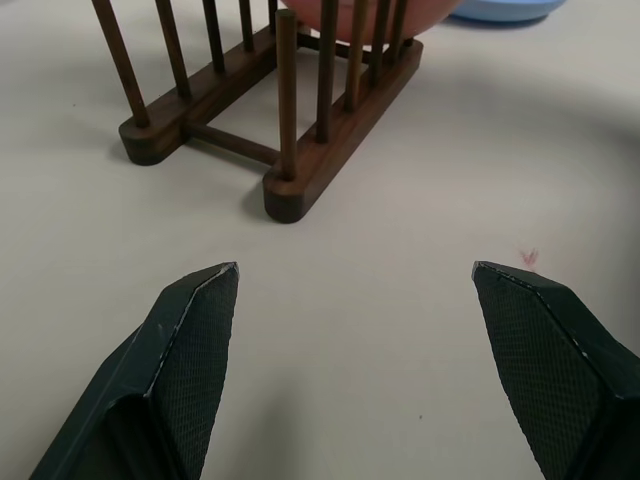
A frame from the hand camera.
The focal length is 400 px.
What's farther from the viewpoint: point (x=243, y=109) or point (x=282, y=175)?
Point (x=243, y=109).
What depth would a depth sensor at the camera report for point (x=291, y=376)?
14.6 cm.
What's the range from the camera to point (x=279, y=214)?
20.0 cm.
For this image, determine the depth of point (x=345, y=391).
14.5 cm.
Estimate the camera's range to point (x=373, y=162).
24.1 cm.
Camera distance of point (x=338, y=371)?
14.9 cm.
